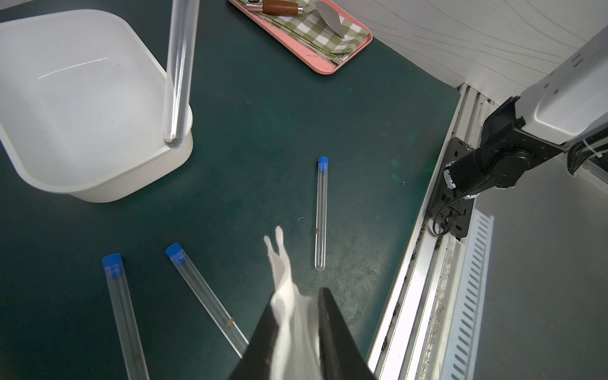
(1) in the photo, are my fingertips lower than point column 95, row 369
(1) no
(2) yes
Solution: 1
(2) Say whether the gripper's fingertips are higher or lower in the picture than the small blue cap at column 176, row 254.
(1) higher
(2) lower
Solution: 2
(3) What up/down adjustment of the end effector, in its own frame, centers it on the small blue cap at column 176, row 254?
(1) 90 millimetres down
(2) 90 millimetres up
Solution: 1
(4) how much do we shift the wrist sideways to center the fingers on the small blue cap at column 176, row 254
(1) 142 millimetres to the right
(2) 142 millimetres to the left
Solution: 2
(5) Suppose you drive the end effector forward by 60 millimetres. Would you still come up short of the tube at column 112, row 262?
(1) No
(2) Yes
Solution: 2
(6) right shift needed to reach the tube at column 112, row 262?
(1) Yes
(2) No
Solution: 2
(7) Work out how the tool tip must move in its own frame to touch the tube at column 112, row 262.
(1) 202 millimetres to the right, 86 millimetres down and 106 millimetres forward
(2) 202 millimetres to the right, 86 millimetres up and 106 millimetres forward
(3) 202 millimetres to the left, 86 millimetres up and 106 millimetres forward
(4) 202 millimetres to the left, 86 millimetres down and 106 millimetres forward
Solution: 4
